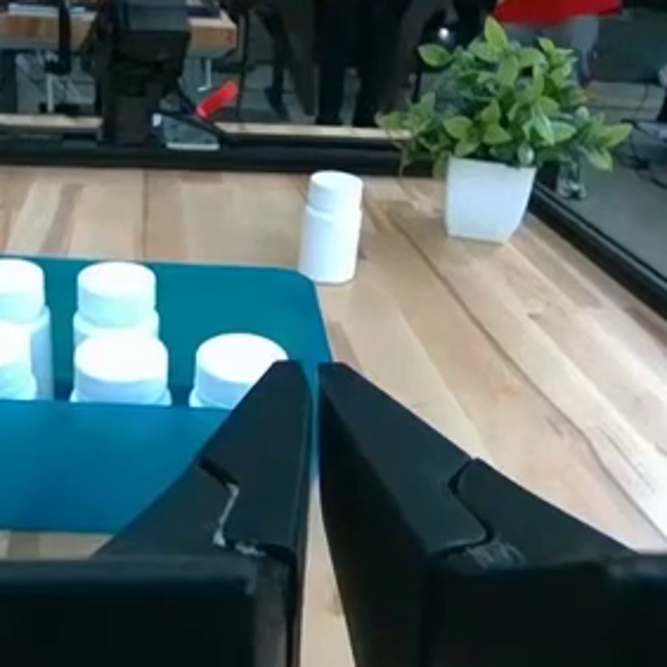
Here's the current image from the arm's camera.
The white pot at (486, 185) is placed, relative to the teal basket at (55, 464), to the right in this shot.
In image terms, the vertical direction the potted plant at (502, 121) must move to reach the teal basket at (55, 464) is down.
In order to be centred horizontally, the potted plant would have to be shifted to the left.
